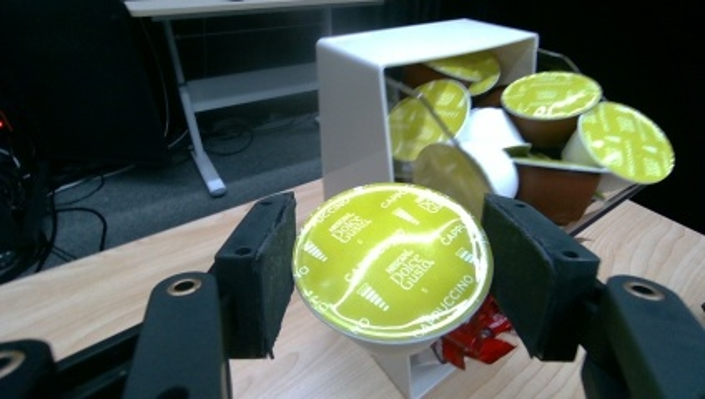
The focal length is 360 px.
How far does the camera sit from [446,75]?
207mm

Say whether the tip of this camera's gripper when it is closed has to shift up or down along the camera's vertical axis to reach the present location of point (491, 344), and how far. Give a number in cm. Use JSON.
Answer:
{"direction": "down", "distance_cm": 8.6}

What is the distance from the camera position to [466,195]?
16.9cm

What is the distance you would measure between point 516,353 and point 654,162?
21.0 centimetres

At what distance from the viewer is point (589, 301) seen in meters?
0.07

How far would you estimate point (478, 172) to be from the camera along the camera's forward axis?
15.7 centimetres

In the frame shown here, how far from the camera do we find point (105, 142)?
143.8 cm

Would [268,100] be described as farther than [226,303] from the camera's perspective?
Yes

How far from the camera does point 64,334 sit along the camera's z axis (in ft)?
1.09

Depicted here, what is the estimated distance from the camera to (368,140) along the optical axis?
0.690 feet

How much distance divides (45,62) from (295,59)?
3.266 ft

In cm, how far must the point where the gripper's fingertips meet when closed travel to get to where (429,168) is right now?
8.0

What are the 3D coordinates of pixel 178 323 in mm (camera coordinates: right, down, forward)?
(-28, 20, 57)

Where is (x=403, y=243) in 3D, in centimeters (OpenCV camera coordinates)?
(1.3, 1.1, 9.2)

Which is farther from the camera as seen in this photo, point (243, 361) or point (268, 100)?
point (268, 100)

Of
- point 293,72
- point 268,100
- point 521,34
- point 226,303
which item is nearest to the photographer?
point 226,303

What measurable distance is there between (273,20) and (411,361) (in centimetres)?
175.0

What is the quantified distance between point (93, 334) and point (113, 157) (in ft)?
4.60

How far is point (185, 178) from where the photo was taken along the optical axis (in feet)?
5.37

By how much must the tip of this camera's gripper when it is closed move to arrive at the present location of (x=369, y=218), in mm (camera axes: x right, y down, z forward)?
(-5, -2, -17)

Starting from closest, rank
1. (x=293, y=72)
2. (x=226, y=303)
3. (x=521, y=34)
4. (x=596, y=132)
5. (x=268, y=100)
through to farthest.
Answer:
(x=226, y=303)
(x=596, y=132)
(x=521, y=34)
(x=293, y=72)
(x=268, y=100)

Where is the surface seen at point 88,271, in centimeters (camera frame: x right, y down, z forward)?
(-28.9, 7.9, 39.3)

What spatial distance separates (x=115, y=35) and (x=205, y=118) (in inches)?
31.95

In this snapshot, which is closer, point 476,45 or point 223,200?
point 476,45

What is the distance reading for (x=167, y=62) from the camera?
5.263 feet

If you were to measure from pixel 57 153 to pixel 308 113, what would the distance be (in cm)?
125.6

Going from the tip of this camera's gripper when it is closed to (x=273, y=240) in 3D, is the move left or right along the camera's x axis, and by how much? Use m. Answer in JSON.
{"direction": "left", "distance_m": 0.027}
